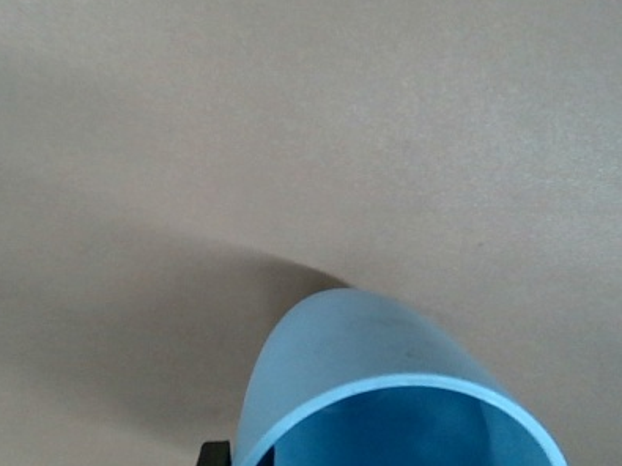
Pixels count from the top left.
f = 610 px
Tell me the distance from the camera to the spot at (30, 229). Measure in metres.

0.212

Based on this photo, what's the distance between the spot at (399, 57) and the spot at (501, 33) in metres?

0.037

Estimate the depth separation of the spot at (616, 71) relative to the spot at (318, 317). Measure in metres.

0.044

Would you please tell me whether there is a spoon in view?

No, there isn't.

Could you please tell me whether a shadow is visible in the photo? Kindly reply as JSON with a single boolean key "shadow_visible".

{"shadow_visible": true}

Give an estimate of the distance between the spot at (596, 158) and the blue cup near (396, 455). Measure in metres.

0.132

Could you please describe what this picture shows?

A plain light blue cup is partly in view at the bottom of the picture, casting a soft shadow on a smooth greyish-beige surface, with a small dark piece, probably part of the gripper, at the bottom edge.

